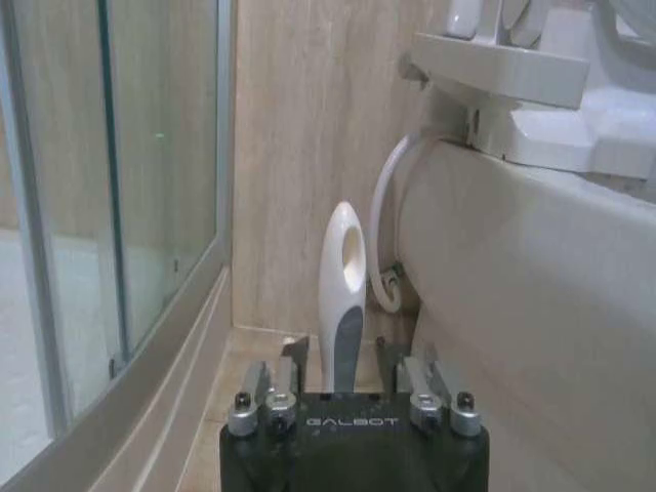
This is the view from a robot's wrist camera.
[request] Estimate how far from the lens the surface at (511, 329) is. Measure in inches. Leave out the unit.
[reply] 13.0
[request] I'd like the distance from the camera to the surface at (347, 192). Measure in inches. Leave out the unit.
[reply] 27.7
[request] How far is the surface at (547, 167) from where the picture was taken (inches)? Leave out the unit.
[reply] 14.3
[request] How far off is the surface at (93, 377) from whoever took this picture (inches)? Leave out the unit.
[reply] 13.8
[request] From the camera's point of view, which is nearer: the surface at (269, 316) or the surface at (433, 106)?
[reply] surface at (433, 106)
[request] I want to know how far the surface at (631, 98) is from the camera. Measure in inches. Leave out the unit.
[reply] 16.0
